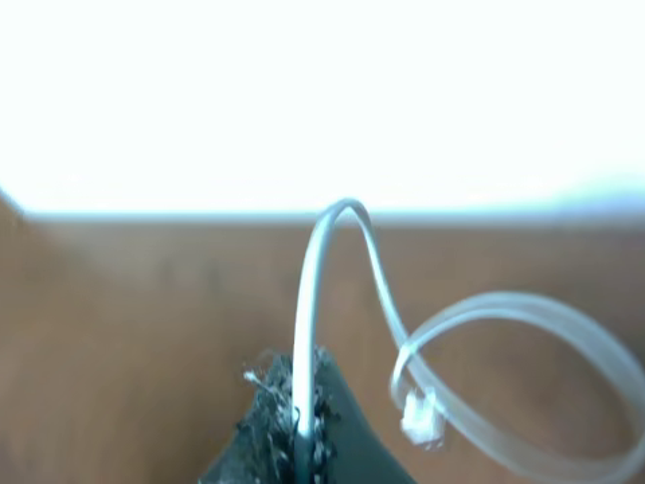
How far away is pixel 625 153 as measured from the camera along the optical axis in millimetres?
336

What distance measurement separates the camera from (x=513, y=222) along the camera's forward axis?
1.314ft

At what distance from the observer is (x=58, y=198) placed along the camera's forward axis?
2.392 feet

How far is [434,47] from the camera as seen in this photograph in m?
0.32

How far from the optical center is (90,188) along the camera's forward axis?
2.183 feet

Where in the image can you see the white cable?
(305, 296)

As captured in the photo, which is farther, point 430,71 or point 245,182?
point 245,182

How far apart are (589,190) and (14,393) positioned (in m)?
0.62

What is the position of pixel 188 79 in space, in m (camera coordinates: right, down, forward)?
(-0.137, -0.165, 0.434)

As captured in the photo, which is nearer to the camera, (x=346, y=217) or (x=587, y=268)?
(x=587, y=268)

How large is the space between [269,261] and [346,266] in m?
0.09

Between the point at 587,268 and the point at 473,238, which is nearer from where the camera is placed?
the point at 587,268

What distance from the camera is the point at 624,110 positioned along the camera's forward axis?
31.4 cm

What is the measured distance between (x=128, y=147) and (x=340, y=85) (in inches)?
12.78

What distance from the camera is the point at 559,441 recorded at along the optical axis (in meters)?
0.28

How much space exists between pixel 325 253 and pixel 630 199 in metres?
0.26

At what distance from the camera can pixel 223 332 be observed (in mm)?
429

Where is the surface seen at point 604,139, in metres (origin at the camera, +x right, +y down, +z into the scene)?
(0.205, -0.075, 0.333)
